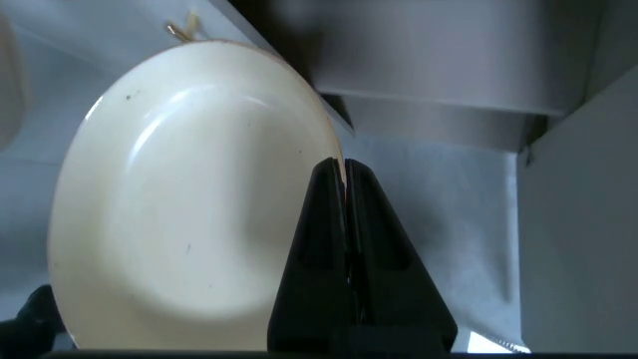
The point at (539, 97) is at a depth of 44.0 cm.
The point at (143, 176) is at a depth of 17.4 cm.
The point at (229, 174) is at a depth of 16.8 cm.
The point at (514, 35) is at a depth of 46.1 cm.
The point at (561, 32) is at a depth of 43.7 cm.
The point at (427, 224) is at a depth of 86.8 cm.
